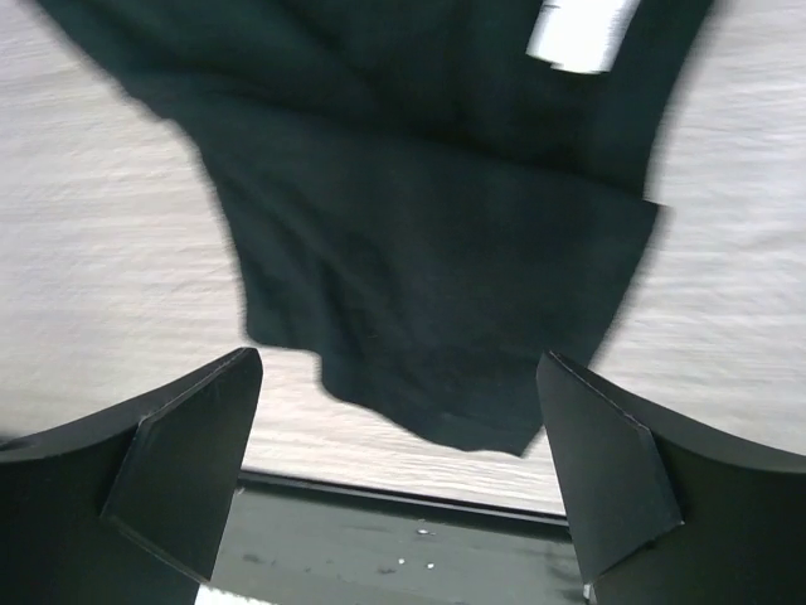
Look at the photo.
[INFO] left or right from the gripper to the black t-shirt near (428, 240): right
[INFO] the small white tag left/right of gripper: right
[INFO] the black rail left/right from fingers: right: 2 mm
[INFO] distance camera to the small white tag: 170 mm
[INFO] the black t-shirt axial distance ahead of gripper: 75 mm
